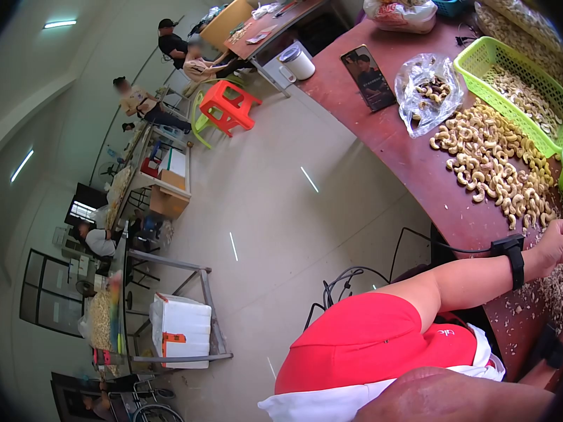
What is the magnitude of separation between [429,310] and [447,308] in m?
0.110

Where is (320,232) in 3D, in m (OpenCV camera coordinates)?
(0.201, 0.112, 1.117)

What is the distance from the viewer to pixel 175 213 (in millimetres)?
2342

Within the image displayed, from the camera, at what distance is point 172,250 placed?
2.274 meters

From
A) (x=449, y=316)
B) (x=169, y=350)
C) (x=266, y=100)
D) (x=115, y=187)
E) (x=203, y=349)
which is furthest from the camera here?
(x=115, y=187)

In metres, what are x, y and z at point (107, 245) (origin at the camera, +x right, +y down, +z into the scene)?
(-1.992, 0.391, 1.861)

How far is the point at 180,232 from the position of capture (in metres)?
2.239

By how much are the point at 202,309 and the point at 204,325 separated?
0.111 metres

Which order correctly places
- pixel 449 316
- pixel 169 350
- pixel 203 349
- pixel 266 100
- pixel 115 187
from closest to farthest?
1. pixel 449 316
2. pixel 169 350
3. pixel 203 349
4. pixel 266 100
5. pixel 115 187

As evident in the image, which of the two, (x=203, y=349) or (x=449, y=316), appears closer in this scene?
(x=449, y=316)

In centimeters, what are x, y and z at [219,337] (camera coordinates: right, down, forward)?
(-41.3, 85.1, 124.1)

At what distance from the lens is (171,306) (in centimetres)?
109.9

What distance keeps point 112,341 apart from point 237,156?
1.775 meters

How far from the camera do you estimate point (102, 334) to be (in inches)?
28.56

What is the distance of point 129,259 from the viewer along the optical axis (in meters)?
1.988

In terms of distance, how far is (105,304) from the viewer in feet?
2.798

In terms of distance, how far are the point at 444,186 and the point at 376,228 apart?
0.597 m

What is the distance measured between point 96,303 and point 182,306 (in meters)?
0.579

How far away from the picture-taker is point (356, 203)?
3.311ft

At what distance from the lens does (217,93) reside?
1.620 metres

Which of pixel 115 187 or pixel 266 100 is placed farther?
pixel 115 187

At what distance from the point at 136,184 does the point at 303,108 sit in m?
1.802
